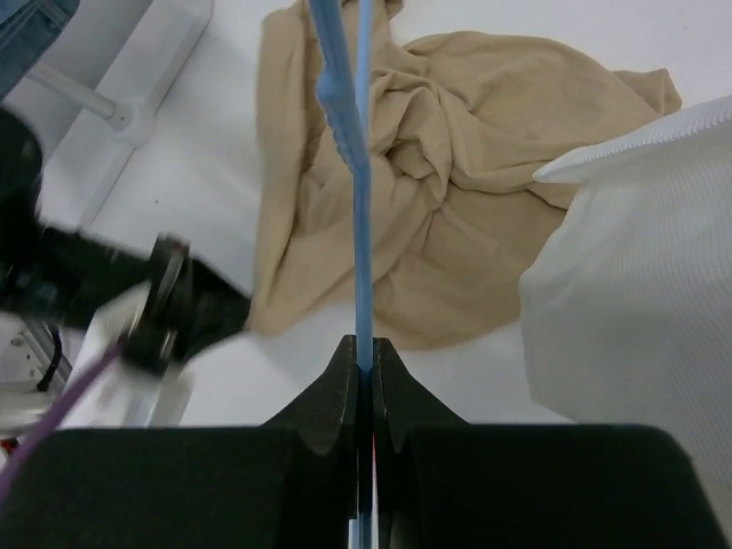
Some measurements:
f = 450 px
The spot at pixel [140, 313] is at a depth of 21.7 cm.
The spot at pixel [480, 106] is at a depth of 40.4 cm.
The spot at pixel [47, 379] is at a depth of 54.6 cm.
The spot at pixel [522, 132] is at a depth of 38.0 cm.
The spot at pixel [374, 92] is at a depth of 35.1 cm.
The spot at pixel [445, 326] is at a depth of 39.6 cm.
